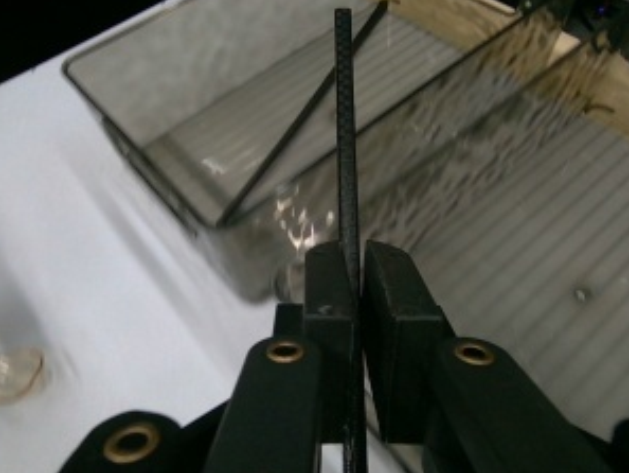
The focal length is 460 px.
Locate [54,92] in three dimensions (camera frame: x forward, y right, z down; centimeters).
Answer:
(35.7, -20.4, -11.3)

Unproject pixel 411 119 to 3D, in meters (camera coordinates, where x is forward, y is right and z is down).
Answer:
(0.224, 0.047, -0.056)

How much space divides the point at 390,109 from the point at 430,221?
0.223ft

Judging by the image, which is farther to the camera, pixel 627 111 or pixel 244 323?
pixel 627 111

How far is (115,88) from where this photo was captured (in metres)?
0.28

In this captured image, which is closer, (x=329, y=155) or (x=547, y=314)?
(x=329, y=155)

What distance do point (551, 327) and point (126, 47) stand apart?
0.904ft

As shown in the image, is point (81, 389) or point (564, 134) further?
point (564, 134)

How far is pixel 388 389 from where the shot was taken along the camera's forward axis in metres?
0.07

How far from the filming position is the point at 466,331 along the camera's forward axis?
0.746 feet

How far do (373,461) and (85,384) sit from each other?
5.76 inches

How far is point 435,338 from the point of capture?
0.07 meters

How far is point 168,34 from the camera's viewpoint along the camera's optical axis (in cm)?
27.8

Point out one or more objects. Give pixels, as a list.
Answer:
- black chopstick (344, 126)

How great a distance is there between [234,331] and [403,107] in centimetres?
13.8

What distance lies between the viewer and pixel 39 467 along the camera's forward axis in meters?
0.21

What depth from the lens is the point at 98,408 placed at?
222mm

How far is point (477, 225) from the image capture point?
260 millimetres
